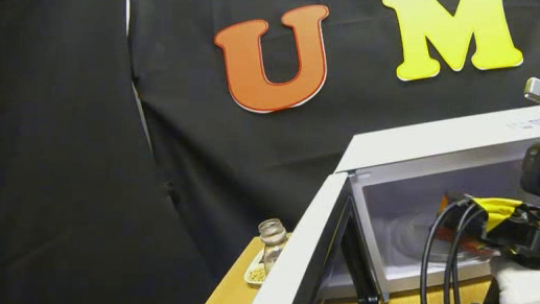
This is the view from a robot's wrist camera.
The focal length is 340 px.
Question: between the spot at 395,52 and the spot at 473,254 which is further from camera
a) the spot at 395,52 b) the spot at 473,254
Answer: a)

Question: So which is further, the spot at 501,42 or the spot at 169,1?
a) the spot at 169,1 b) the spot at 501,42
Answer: a)

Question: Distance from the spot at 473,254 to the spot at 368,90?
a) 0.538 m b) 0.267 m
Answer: a)

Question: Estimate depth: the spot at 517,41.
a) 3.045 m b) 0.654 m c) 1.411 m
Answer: b)

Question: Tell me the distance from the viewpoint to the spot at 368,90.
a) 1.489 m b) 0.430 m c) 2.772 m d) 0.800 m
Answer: d)

